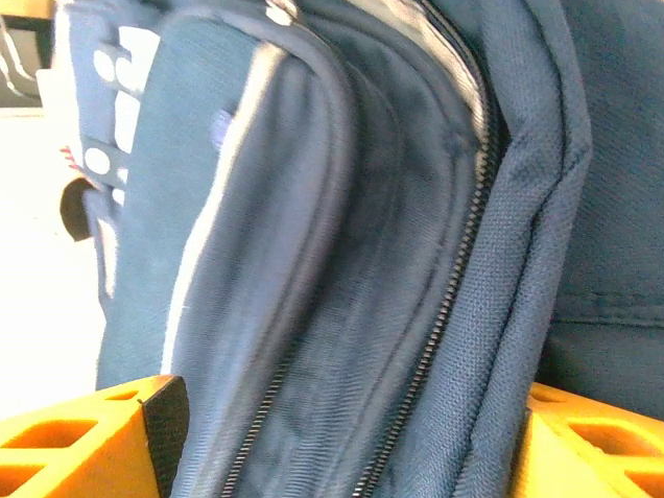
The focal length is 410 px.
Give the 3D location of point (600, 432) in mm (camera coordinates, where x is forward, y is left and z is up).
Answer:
(71, -47, -32)

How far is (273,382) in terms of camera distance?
11.1cm

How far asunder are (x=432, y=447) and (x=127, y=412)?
5.5 centimetres

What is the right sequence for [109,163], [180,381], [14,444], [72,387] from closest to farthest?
[14,444] < [180,381] < [109,163] < [72,387]

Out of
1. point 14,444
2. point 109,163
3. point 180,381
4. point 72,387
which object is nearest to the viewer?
point 14,444

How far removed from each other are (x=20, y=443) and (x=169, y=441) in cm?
2.8

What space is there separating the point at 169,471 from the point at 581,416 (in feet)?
0.266

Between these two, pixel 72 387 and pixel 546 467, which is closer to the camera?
pixel 546 467

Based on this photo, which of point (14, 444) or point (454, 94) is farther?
point (454, 94)

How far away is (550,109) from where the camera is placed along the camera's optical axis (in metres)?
0.073

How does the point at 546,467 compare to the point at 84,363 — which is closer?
the point at 546,467

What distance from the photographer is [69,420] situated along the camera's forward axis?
71mm

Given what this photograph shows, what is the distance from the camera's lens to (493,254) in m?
0.073

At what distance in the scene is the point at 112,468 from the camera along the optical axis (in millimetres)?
65

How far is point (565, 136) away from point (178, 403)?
3.73 inches

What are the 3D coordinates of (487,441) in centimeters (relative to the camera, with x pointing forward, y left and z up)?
(6.9, -2.6, -3.2)

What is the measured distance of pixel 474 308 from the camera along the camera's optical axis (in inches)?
2.86

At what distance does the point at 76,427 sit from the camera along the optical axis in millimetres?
72

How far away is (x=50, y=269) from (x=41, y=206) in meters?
0.250

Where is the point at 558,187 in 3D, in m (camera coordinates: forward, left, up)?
(0.071, -0.039, 0.011)

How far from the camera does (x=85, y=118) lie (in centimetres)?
26.0

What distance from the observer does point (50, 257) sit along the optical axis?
2.413 feet
